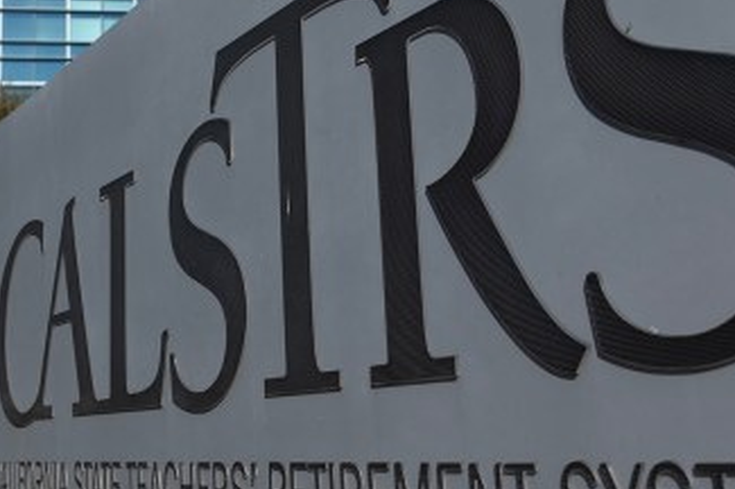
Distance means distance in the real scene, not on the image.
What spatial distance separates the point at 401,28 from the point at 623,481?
1576mm

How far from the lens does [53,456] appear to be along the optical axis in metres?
6.18

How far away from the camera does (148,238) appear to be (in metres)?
5.28

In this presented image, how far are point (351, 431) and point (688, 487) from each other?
1360 millimetres

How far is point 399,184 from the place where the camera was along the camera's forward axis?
3.71 m

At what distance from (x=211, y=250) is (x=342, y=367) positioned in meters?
1.07

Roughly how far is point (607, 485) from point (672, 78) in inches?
39.5

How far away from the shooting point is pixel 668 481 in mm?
2806

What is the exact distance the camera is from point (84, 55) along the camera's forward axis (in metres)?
6.09

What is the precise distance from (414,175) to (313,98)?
2.31ft

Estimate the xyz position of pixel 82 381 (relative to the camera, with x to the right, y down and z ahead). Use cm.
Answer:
(-147, 70, 588)

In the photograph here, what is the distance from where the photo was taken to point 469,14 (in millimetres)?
3426

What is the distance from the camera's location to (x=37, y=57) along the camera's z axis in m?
56.7

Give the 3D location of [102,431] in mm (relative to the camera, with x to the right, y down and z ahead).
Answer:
(-1297, 910, 5615)

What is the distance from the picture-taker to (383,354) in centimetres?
373

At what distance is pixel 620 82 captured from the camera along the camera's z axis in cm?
291

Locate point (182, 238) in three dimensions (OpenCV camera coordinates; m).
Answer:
(-0.81, -0.02, 4.96)

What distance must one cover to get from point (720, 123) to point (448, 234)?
39.7 inches
